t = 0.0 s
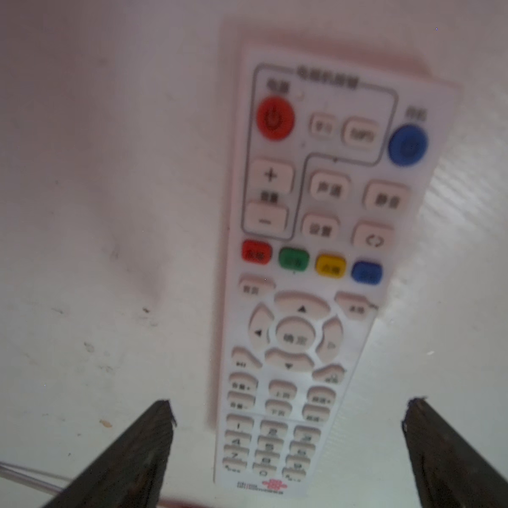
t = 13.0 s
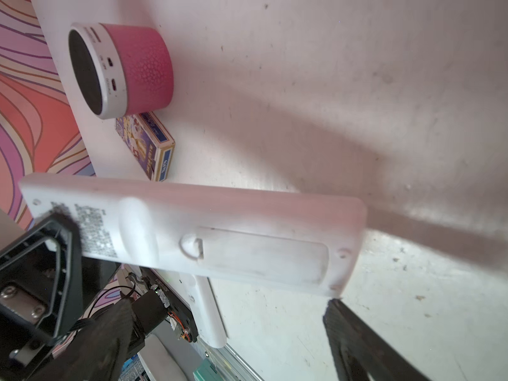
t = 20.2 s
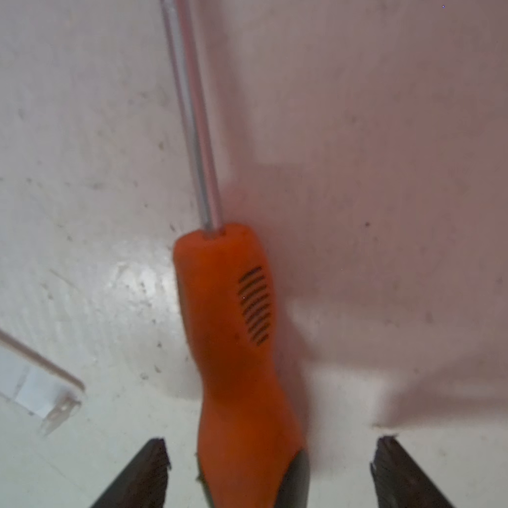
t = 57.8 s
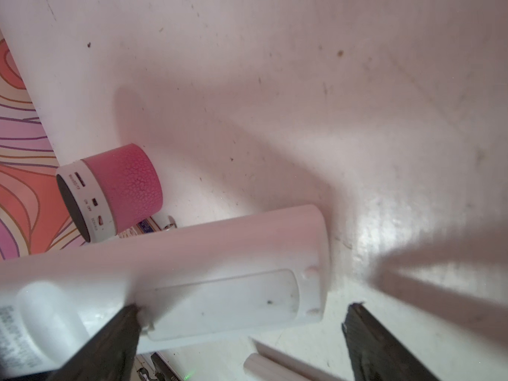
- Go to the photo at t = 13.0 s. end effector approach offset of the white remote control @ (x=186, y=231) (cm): 2.1
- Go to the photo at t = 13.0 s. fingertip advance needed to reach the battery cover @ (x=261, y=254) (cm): 1.1
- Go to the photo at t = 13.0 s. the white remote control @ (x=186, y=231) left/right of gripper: left
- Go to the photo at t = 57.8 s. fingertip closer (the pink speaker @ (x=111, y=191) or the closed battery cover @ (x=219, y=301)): closed battery cover
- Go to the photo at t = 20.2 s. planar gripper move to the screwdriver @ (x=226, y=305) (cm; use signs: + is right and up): (-0.8, 5.1)
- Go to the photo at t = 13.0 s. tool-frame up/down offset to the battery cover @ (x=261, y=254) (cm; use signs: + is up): 2.1
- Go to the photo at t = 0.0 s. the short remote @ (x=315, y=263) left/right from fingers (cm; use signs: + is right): 0.9
